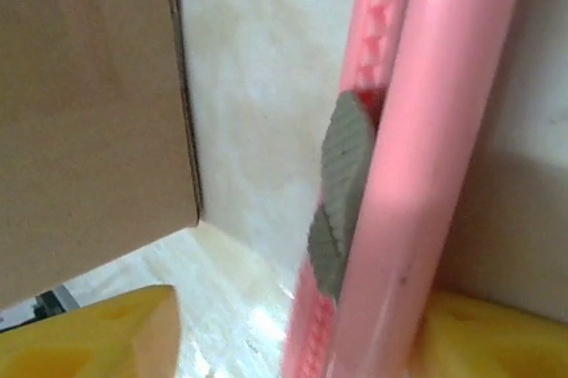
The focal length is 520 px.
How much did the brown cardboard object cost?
I can't tell its price from a photo.
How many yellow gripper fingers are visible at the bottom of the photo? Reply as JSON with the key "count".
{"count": 2}
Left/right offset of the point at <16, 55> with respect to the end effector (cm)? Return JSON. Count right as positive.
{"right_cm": -5.8}
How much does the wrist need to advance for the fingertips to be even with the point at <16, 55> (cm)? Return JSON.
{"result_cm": 3.3}
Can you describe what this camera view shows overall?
A pink, long-handled tool with a grey ridged slider runs up the right half of the view, in front of a pale, shiny surface. A brown cardboard object fills the upper left. Yellow gripper fingers show at the bottom left and bottom right.
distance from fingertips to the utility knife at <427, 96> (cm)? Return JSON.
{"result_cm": 5.4}
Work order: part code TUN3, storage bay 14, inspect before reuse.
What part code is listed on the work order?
The part code listed is TUN3.
